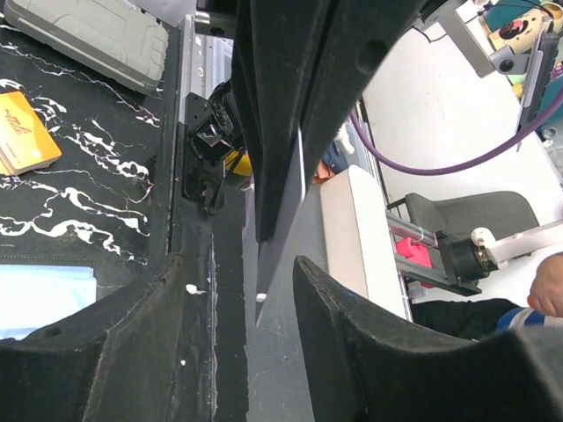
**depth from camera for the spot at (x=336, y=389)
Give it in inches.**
Roughly 3.1 inches from the viewpoint.

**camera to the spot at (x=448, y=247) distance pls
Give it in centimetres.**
It's 102.8 centimetres away.

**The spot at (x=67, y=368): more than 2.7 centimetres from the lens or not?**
yes

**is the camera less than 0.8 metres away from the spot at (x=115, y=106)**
yes

